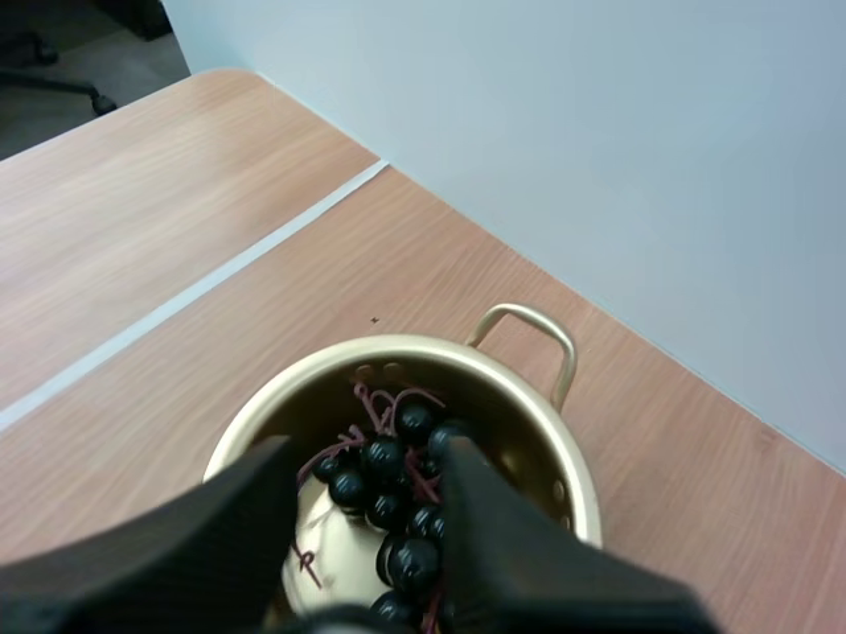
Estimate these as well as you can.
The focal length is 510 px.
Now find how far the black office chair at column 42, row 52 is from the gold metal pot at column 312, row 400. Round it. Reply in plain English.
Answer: Estimated: 83 in.
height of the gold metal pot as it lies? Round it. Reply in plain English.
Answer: Its top is 3 in up.
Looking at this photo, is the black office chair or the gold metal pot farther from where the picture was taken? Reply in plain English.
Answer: I think the black office chair.
